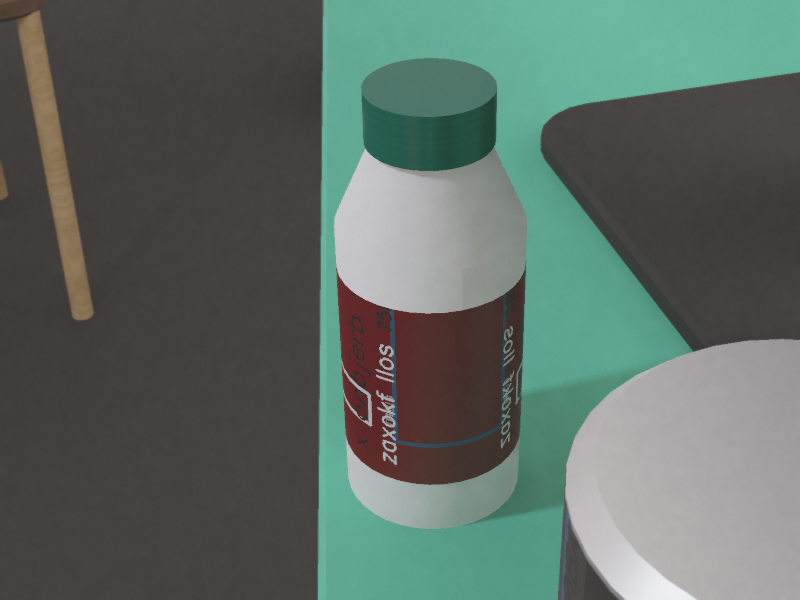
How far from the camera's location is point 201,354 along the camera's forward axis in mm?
1758

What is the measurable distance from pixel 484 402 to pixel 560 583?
12.0 centimetres

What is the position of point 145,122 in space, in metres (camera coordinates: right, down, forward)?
(-0.430, -0.300, 2.310)

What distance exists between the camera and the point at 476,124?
0.965 feet

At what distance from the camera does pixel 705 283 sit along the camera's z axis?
0.417 m

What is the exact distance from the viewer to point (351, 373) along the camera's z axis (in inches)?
13.06

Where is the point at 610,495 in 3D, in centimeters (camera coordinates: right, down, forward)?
(3.0, 2.8, 19.3)

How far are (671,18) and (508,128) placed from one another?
0.131 meters

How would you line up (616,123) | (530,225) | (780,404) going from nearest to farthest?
1. (780,404)
2. (530,225)
3. (616,123)

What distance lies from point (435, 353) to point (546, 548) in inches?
2.43

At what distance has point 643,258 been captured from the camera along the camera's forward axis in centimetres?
43.0

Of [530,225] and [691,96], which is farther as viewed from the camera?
[691,96]

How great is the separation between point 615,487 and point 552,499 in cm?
16.1

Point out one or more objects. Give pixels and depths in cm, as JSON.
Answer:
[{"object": "bottle", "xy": [431, 299], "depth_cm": 30.6}]

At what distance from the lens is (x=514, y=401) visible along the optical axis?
33.8 centimetres

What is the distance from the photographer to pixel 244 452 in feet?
5.238

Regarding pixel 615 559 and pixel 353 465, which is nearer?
pixel 615 559

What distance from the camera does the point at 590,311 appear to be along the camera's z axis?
42.3 cm
